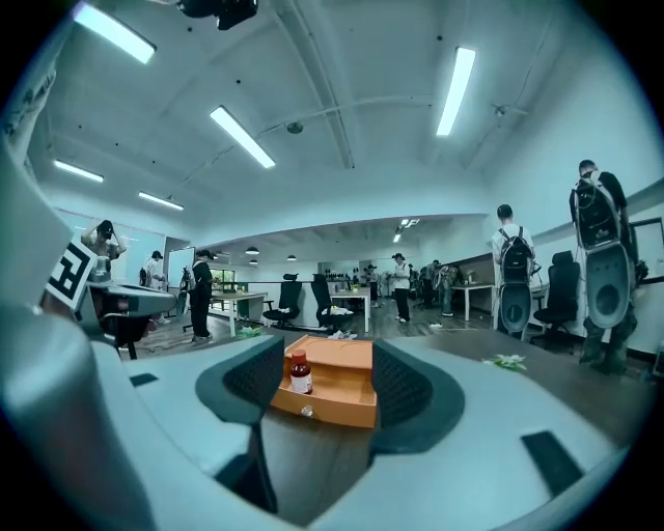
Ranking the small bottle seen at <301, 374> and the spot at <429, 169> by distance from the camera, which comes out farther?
the spot at <429, 169>
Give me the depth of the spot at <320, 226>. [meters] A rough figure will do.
3.2 m
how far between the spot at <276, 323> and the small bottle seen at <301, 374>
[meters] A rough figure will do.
3.2 m
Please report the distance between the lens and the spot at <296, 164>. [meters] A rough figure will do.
3.1 m
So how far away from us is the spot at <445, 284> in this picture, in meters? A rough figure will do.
3.4 m
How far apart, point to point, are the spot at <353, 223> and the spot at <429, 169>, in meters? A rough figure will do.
2.0 m
